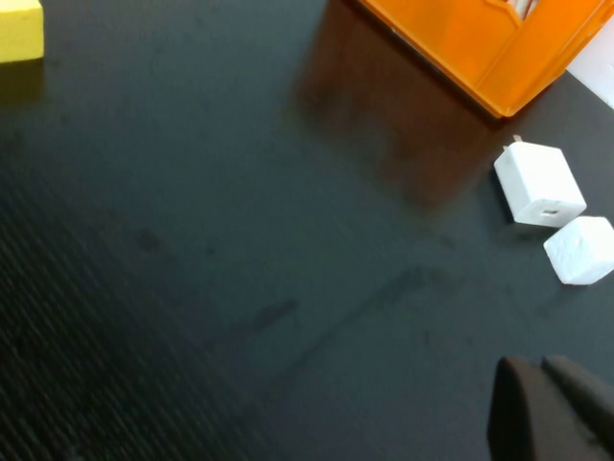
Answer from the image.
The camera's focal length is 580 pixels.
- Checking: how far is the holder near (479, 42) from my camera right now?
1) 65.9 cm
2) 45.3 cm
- 2
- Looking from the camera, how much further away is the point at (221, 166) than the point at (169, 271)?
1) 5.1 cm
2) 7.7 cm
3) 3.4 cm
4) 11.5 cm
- 1
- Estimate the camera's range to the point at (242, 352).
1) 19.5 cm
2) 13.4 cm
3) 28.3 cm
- 3
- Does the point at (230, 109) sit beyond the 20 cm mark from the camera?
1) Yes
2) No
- 1
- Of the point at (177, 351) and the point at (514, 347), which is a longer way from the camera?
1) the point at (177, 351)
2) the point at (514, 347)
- 2
